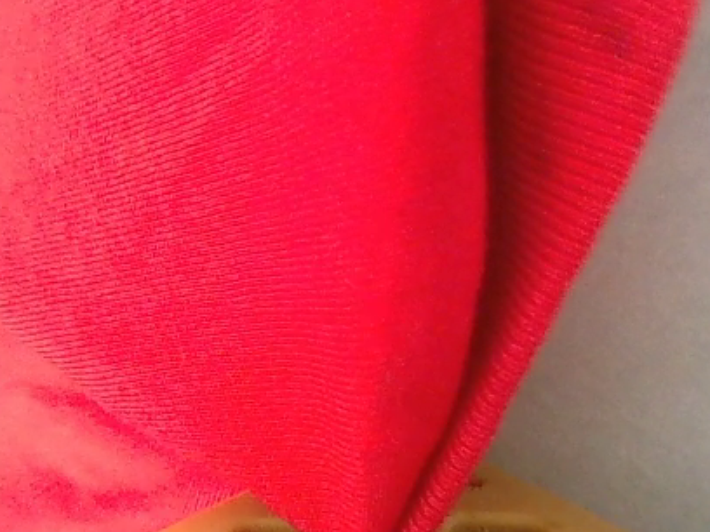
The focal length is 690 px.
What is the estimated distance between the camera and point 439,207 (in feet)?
0.207

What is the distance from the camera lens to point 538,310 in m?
0.066

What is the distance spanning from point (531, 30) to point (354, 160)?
0.020 m

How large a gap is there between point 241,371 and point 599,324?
41 mm

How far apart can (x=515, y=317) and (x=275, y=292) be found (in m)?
0.024

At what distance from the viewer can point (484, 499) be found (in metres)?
0.077

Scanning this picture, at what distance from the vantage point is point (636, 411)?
0.080 m

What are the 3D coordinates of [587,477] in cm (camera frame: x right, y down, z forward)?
(2.9, 2.7, 8.6)

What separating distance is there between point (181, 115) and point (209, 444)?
3.7 cm

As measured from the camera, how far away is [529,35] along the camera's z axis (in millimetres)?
60

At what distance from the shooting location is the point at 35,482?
12.2 centimetres

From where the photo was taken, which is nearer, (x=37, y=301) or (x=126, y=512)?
(x=37, y=301)

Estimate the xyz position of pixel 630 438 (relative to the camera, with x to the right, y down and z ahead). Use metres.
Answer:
(0.033, 0.021, 0.082)

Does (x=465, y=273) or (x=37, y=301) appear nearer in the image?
(x=465, y=273)

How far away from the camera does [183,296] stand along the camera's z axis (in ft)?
0.254

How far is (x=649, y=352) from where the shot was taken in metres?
0.077

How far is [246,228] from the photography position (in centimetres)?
7.2

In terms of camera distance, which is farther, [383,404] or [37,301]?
[37,301]

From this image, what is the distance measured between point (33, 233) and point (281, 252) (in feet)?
0.130

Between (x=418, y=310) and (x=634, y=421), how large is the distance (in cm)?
3.5

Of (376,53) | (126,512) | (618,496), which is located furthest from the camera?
(126,512)

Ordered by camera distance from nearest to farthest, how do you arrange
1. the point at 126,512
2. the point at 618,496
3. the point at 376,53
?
the point at 376,53, the point at 618,496, the point at 126,512

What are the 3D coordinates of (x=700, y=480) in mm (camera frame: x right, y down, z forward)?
(41, 25, 79)
